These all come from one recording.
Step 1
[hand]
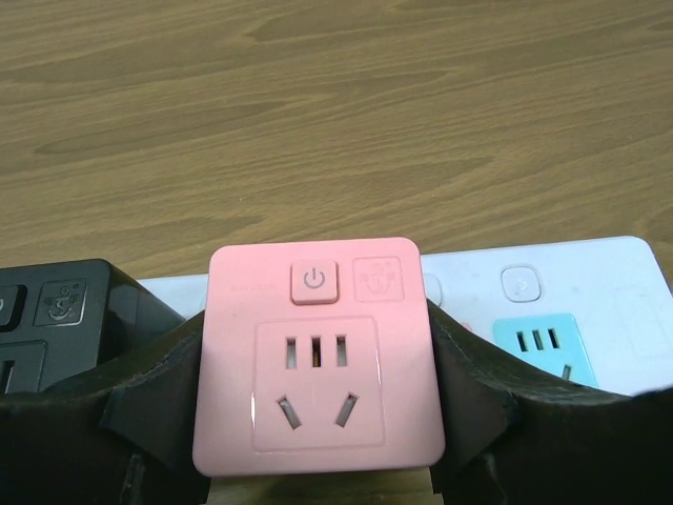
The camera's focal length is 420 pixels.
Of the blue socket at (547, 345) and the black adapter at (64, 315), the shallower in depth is the black adapter.
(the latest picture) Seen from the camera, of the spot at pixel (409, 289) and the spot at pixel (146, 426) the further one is the spot at pixel (409, 289).
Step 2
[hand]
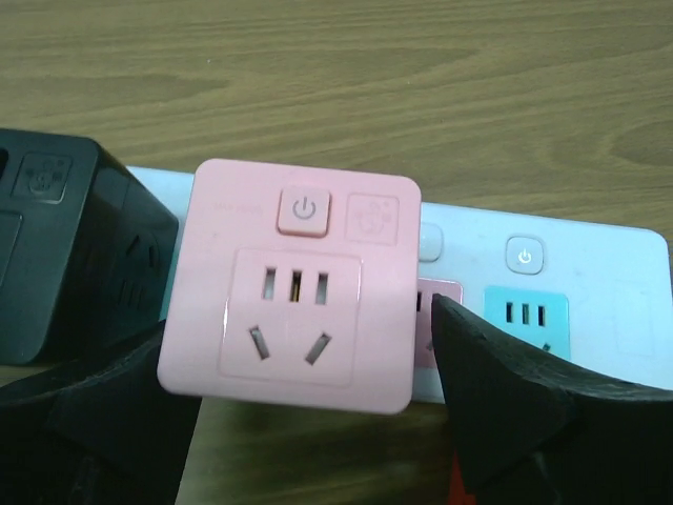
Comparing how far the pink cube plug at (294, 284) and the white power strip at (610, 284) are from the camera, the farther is the white power strip.
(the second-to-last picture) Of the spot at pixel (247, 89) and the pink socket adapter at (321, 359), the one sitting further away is the spot at pixel (247, 89).
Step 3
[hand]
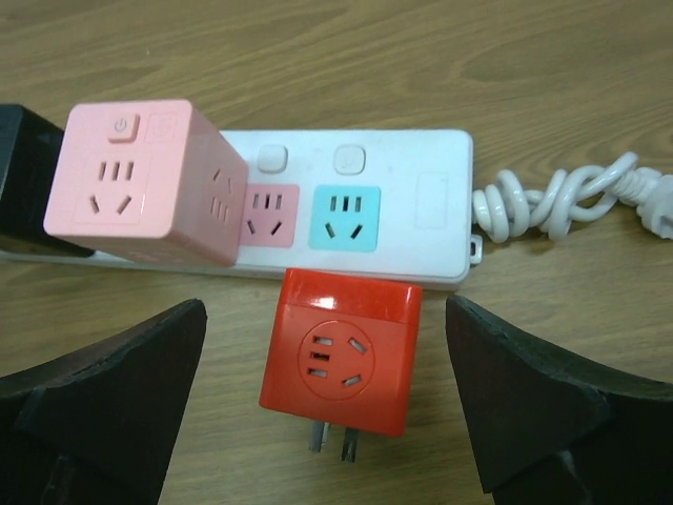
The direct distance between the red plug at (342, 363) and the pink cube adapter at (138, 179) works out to 0.109 m.
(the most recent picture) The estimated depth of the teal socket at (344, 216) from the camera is 0.209 m.
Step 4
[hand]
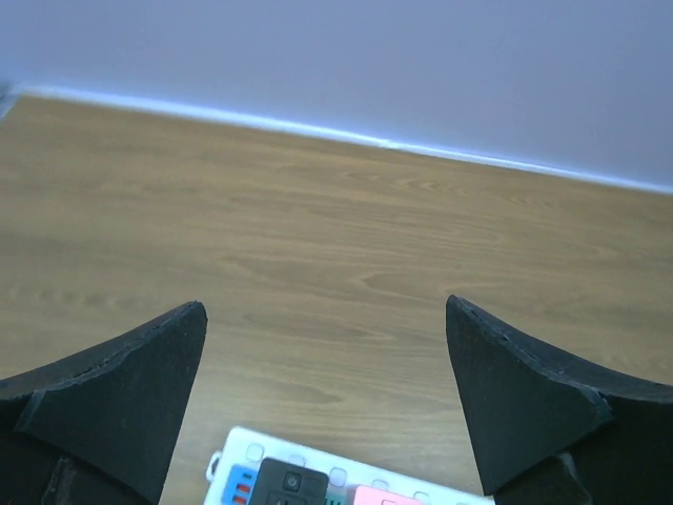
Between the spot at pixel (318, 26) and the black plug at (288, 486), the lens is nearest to the black plug at (288, 486).
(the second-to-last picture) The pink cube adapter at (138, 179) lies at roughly 0.163 m from the camera.
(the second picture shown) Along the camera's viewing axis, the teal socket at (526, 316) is 0.162 m out.
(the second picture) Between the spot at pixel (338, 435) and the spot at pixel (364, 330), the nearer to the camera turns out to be the spot at pixel (364, 330).
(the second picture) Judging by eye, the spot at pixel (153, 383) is 0.102 m from the camera.
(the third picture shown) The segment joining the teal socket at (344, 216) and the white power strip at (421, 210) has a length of 0.038 m.
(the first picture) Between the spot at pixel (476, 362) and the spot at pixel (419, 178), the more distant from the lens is the spot at pixel (419, 178).
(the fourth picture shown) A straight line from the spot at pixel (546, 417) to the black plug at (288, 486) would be 0.317 m long.
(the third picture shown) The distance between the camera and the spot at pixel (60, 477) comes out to 0.076 m.
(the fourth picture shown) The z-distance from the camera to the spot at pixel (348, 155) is 0.643 m.
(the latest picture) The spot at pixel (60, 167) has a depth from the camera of 0.574 m.
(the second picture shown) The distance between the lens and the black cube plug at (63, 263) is 0.101 m.
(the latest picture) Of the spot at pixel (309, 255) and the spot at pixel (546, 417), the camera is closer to the spot at pixel (546, 417).
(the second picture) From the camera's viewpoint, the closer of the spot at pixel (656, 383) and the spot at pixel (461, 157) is the spot at pixel (656, 383).
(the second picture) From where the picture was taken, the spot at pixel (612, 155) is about 0.213 m away.
